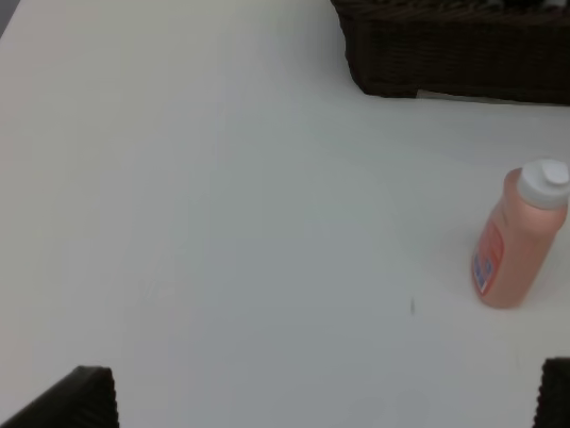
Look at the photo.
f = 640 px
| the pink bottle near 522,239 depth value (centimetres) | 34.5 |
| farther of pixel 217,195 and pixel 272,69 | pixel 272,69 |
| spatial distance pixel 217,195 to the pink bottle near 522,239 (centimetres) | 21.8 |
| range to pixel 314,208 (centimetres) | 46.1 |
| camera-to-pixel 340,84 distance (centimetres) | 54.4 |
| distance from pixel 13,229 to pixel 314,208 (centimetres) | 20.6 |
